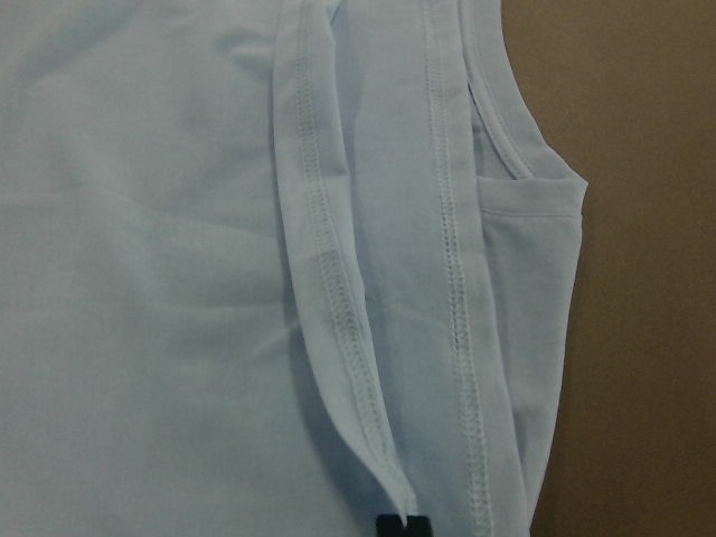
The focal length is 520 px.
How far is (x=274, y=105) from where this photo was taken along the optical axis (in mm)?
250

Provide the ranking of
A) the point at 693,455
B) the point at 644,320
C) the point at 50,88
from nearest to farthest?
the point at 693,455 → the point at 644,320 → the point at 50,88

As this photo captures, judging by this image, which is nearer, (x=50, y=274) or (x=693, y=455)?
(x=693, y=455)

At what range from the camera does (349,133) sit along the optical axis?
0.799 ft

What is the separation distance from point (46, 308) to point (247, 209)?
0.295 ft

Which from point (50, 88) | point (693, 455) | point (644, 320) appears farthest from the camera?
point (50, 88)

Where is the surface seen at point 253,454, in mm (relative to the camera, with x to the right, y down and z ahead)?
(-38, 67, 184)

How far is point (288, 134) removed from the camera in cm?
24.2

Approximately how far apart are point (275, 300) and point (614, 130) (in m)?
0.177

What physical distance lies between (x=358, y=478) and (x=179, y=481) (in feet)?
0.205

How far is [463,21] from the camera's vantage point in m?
0.277

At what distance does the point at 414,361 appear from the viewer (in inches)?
7.78

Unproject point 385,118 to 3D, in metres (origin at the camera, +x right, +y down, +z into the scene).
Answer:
(0.012, -0.071, 0.247)

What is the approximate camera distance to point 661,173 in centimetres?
23.4

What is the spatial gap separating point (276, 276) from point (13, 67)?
182mm

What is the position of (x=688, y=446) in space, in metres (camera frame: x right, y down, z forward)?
(0.118, 0.065, 0.184)

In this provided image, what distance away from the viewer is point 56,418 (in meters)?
0.190

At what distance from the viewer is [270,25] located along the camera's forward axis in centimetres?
27.5

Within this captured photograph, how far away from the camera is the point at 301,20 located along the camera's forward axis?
27.3cm

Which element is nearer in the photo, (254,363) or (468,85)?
(254,363)

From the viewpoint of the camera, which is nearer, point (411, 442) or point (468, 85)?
point (411, 442)

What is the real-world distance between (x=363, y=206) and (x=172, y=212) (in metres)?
0.084

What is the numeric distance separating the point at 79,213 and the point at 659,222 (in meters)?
0.253
